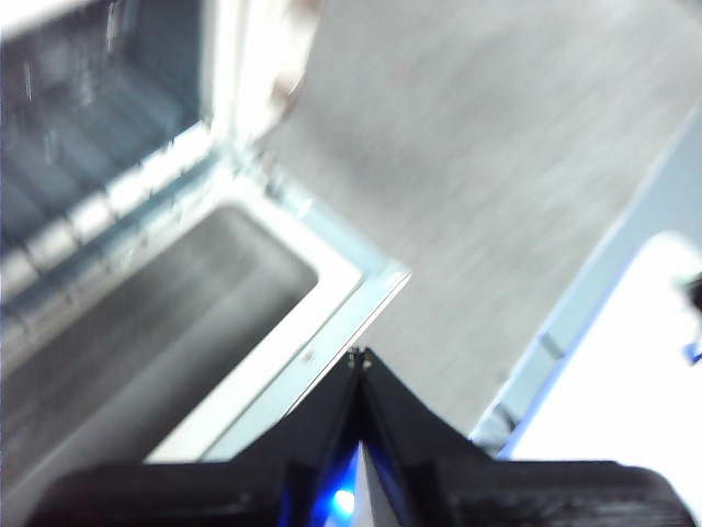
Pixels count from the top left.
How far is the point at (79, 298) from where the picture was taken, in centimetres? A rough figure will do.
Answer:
31 centimetres.
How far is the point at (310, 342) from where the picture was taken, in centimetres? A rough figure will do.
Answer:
32 centimetres.
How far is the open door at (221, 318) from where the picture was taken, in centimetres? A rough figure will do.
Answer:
33 centimetres.
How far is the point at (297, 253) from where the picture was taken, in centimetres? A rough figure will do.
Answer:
37 centimetres.
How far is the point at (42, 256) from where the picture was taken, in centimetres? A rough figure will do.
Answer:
29 centimetres.
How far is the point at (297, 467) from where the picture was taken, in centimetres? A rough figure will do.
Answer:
6 centimetres.
